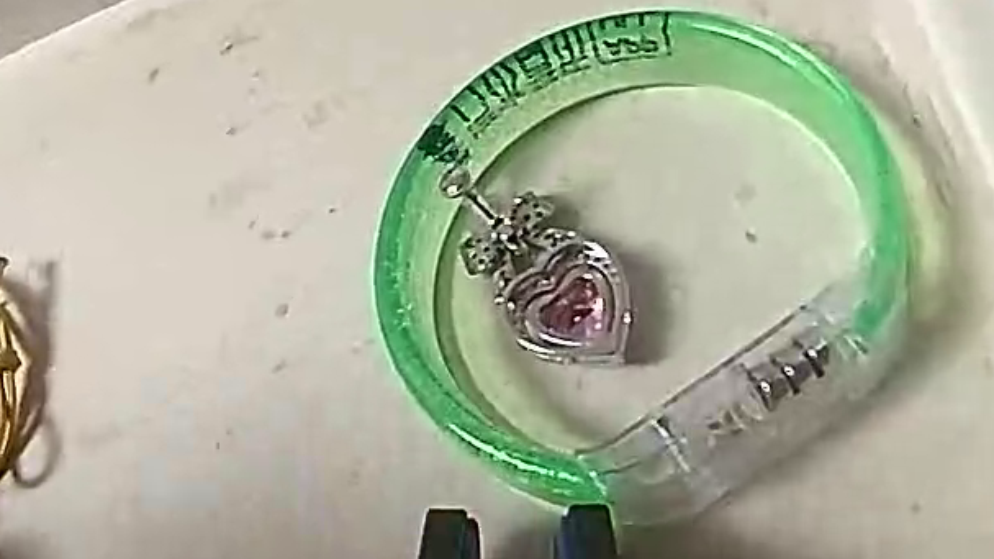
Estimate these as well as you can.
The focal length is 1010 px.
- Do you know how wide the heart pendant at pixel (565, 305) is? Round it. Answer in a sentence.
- Side to side, the width of the heart pendant at pixel (565, 305) is about 2 cm.
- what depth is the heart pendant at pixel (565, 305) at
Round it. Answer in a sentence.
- The distance from the camera to the heart pendant at pixel (565, 305) is 14 cm.
